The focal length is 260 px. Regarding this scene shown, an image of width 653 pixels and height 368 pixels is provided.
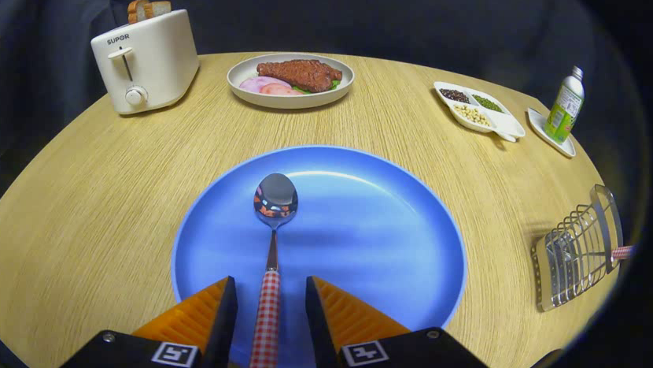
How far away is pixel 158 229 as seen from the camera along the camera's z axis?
0.18 m

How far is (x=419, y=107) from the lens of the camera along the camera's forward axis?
1.228ft

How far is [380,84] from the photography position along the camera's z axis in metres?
0.43

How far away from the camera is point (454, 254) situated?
165 mm

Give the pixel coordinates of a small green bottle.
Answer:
(563, 105)

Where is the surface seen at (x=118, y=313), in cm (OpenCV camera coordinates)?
(-14.3, 11.3, 11.8)

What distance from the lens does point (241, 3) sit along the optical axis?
0.49 m

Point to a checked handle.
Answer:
(622, 252)

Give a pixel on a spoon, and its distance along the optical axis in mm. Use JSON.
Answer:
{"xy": [272, 254], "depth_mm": 158}

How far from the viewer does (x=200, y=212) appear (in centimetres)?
16.7

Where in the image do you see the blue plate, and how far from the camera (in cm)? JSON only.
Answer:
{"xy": [384, 232], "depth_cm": 19.6}

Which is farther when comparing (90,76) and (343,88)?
(90,76)

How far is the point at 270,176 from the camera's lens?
0.21 m

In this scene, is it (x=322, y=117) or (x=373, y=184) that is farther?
(x=322, y=117)

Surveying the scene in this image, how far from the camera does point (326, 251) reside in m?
0.18

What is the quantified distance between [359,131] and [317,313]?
0.25m

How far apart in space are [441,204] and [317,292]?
12.4 cm

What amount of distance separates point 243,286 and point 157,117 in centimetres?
31.5

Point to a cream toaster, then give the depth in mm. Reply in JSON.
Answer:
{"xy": [148, 62], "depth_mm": 248}

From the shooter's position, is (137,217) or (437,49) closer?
(137,217)

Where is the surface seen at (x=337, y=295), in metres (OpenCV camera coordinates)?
(0.008, 0.064, 0.121)

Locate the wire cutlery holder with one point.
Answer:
(576, 250)

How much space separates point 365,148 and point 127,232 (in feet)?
0.85
